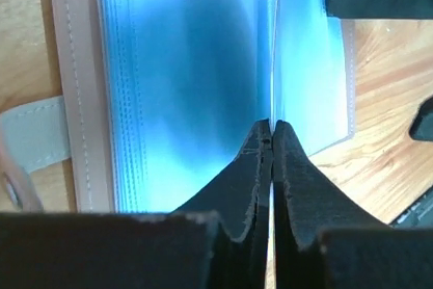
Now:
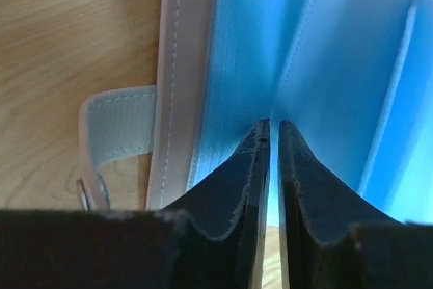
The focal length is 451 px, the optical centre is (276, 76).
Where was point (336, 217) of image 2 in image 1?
on the gripper
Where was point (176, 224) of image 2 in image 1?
on the gripper
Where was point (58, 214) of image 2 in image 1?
on the gripper
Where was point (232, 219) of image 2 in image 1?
on the gripper
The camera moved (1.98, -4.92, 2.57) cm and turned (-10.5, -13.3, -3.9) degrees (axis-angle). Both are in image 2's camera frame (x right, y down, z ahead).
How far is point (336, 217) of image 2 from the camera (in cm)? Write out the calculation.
Match in image 1: it moves with the camera, so can't triangulate
Estimated depth: about 7.5 cm
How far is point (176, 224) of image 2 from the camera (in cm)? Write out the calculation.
Match in image 1: it moves with the camera, so can't triangulate
Estimated depth: about 3.4 cm
